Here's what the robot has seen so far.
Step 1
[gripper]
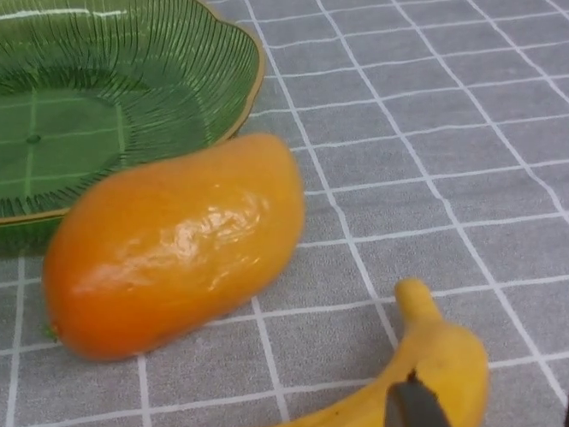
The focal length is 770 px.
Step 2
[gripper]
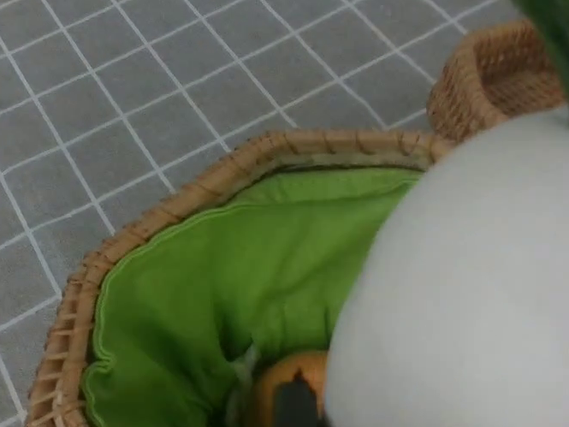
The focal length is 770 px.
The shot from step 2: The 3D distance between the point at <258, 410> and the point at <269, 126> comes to 191 millimeters.
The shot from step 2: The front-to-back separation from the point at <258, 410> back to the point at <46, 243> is 116 millimeters.
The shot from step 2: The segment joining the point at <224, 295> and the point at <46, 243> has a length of 150 millimeters.
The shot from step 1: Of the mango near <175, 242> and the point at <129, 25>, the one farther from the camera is the point at <129, 25>.
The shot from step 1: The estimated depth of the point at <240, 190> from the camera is 287 millimeters.
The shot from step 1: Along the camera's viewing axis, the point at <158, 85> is 444 millimeters out.
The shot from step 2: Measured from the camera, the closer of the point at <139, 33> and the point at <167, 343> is the point at <167, 343>.
